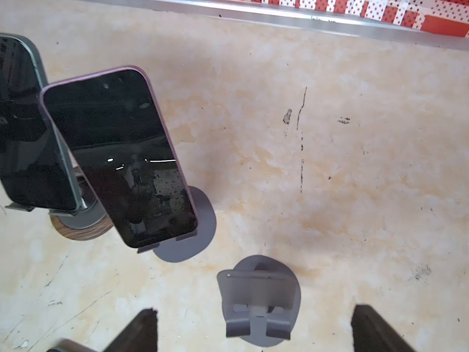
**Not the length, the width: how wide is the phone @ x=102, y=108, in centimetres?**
7 centimeters

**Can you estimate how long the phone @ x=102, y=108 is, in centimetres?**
15 centimeters

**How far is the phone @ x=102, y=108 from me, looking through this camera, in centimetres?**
19 centimeters

